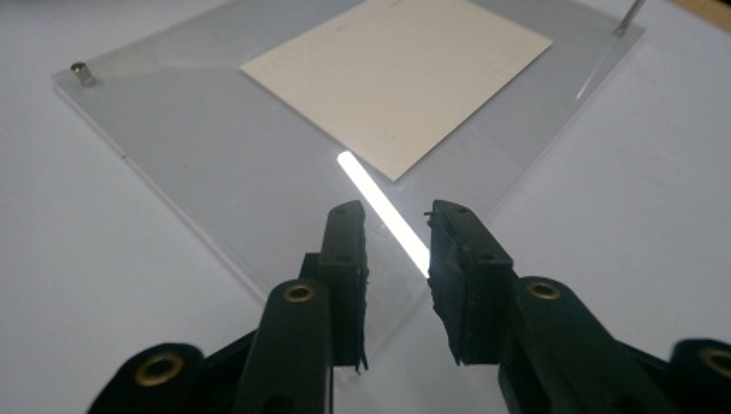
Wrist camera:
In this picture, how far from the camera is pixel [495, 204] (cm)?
19.6 centimeters
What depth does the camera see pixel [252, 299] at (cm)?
16.1 centimeters
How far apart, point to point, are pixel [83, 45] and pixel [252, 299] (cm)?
22.0 centimeters
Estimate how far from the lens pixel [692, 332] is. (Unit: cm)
16.4 centimeters
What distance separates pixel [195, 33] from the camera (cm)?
26.2 centimeters
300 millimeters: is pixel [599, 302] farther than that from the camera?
nope
